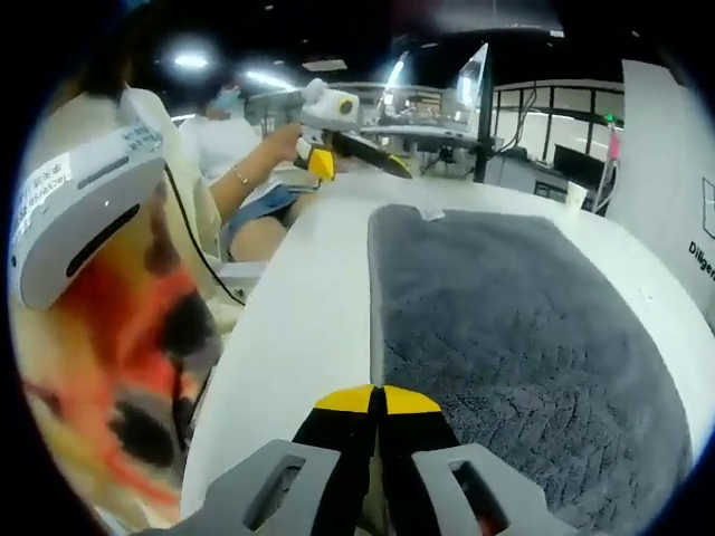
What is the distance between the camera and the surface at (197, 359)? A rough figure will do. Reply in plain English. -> I'd estimate 178 mm.
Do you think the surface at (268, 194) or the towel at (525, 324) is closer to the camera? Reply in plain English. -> The towel at (525, 324) is closest.
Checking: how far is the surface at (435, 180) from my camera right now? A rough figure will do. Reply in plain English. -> It's about 539 mm away.
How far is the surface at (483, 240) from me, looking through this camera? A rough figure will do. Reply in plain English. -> Depth: 277 mm.
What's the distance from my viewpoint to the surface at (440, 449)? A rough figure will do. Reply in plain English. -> About 57 mm.
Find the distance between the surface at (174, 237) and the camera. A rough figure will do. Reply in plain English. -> I'd say 173 mm.
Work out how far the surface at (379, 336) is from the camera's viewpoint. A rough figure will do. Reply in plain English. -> 157 mm.
